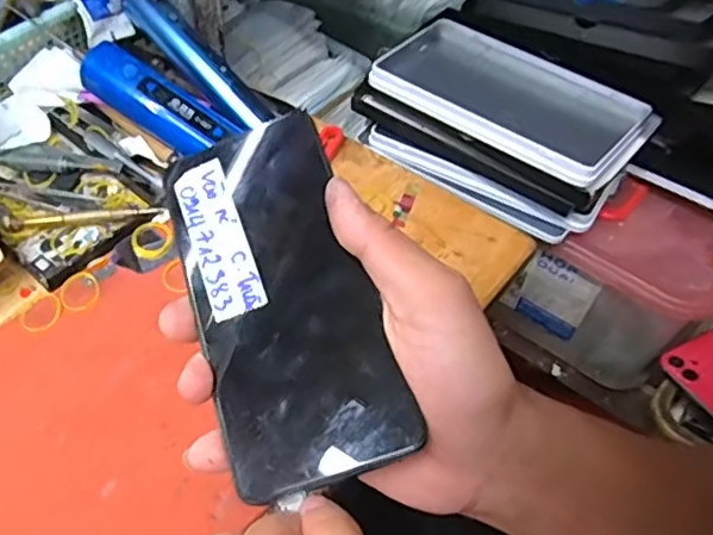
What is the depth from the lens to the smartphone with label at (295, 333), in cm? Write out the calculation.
Edges: (220, 144), (341, 482)
Actual span across the line of sight ≈ 15.0 cm
Span in pixels = sqrt((341 - 220)^2 + (482 - 144)^2) = 359 px
Focal length ≈ 660 px
Distance from the camera = focal length * actual span / span in pixels = 660 * 15.0 / 359 = 27.6 cm
